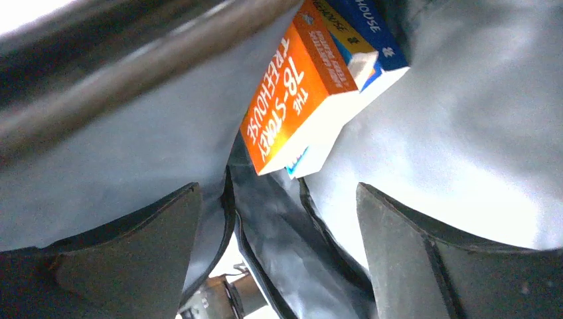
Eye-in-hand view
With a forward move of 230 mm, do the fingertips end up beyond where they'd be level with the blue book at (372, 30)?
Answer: yes
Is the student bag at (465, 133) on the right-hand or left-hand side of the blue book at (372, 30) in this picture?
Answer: right
